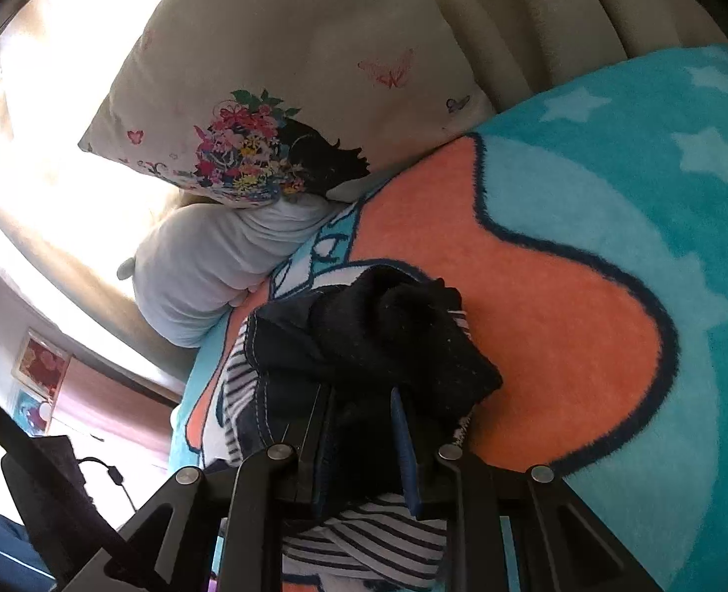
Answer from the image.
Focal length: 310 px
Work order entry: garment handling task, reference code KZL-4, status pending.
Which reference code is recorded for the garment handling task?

KZL-4

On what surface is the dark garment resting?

A colourful patterned blanket

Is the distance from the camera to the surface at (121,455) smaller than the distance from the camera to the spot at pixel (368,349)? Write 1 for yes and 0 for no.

0

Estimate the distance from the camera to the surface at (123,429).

~120.1 cm.

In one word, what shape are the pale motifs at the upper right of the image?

Star

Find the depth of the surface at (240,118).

~19.5 cm.

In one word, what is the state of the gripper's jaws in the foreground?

Open

